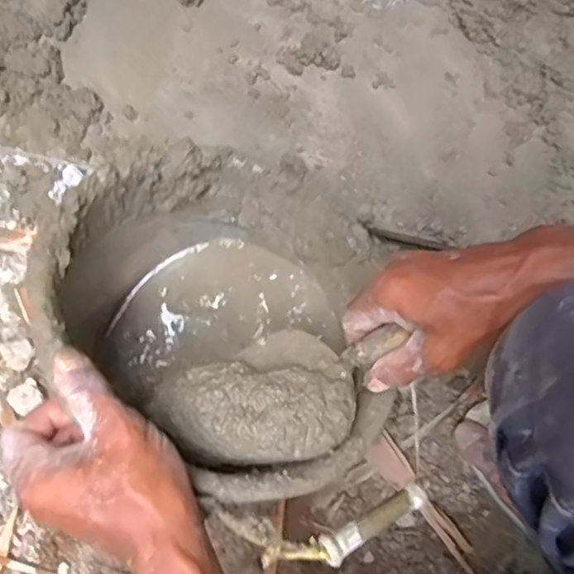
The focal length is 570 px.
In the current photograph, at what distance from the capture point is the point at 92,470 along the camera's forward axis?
319 millimetres

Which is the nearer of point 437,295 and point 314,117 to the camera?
point 437,295

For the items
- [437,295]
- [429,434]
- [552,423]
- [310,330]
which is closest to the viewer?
[552,423]

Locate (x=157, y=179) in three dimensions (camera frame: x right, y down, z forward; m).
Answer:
(-0.113, -0.094, 0.497)

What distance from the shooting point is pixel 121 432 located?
32.5cm

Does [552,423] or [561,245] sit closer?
[552,423]

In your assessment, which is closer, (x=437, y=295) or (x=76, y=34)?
(x=437, y=295)

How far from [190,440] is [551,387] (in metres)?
0.269

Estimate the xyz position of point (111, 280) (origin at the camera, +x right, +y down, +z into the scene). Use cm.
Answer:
(-17.6, -0.6, 57.2)

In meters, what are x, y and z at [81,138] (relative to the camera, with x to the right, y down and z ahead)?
(-0.241, -0.174, 0.671)

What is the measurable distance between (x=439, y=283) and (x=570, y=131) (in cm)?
39.9

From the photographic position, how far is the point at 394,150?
2.155 feet

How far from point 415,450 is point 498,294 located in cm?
31.9

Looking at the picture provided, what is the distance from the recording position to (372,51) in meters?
0.676

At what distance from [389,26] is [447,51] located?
0.076 metres

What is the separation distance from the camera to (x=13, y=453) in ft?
1.098

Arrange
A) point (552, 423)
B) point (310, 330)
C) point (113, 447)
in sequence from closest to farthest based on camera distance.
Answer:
point (552, 423) < point (113, 447) < point (310, 330)

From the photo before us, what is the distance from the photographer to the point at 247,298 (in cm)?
56.3

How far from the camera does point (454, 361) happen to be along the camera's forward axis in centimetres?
36.4

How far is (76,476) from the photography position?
31.8cm

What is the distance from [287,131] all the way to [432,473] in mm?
413

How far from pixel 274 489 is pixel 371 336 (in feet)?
0.411

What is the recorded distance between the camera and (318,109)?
668 millimetres
